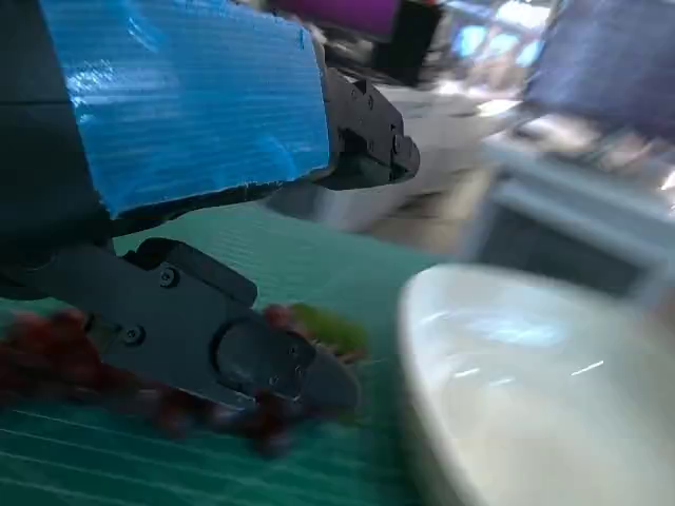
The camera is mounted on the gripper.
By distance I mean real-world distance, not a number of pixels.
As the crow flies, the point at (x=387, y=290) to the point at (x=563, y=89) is 121.0 cm.
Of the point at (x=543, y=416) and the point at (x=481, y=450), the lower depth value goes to the point at (x=481, y=450).
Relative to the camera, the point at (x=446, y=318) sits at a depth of 29.1 cm.
